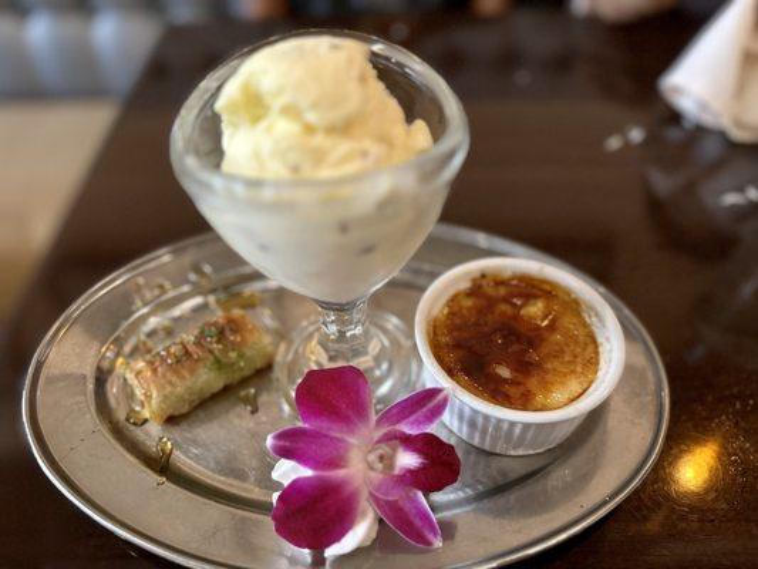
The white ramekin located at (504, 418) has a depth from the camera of 36.7 cm.
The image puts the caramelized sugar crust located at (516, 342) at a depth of 39.6 cm.
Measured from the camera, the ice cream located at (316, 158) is 34.3 cm away.
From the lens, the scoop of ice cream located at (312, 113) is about 34.3 cm away.
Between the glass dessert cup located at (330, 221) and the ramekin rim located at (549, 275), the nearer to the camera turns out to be the glass dessert cup.
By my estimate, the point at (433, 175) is 34.5 cm from the camera.
